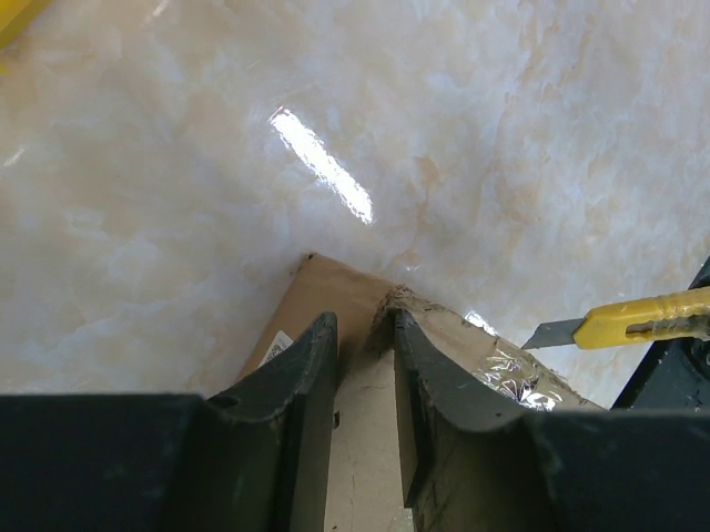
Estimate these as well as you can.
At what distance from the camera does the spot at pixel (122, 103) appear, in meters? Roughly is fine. Roughly 0.19 m.
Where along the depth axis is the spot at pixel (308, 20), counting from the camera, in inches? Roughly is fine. Roughly 9 in.
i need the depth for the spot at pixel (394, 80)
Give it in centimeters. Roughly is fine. Roughly 24 cm.
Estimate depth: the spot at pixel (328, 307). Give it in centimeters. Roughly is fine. Roughly 18 cm.
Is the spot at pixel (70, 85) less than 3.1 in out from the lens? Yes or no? No.
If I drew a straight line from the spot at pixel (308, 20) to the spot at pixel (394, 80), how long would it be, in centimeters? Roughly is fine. Roughly 6 cm.
